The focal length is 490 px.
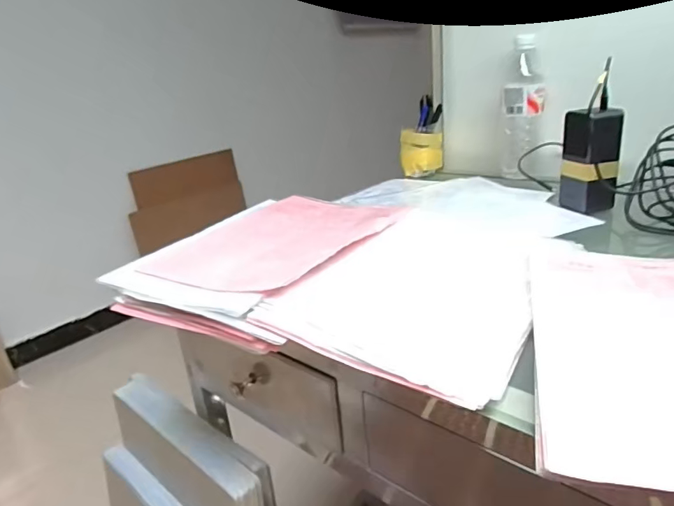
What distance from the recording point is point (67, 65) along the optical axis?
8.054 feet

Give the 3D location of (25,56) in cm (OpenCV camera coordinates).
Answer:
(-148.7, -93.7, 234.7)

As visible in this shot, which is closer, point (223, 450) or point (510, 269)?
point (510, 269)

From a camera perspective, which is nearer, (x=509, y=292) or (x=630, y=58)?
(x=509, y=292)

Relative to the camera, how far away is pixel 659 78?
670 mm

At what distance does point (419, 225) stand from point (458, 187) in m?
0.246

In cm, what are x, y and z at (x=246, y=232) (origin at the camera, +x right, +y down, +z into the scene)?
(-11.9, -2.6, 64.7)

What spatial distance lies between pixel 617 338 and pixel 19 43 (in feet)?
9.050

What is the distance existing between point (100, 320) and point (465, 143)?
1.659 metres

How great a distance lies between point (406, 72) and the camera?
267.6 cm

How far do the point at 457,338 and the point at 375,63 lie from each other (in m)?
2.567

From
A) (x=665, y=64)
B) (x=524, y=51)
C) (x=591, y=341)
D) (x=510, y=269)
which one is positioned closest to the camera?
(x=591, y=341)

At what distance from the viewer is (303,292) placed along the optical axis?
465 millimetres

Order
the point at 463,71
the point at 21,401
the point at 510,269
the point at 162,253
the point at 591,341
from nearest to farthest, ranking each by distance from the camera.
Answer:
the point at 591,341 → the point at 510,269 → the point at 162,253 → the point at 463,71 → the point at 21,401

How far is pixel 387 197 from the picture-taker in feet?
2.626

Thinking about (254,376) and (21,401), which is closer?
(254,376)

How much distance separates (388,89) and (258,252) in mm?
2389

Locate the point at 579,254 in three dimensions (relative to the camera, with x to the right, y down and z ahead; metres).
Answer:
(0.253, 0.002, 0.513)

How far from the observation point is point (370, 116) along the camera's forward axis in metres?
2.846

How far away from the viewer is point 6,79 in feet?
7.798

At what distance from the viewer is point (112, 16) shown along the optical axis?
239.8 cm

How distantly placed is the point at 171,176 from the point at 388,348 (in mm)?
1961

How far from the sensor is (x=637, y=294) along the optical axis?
443 mm
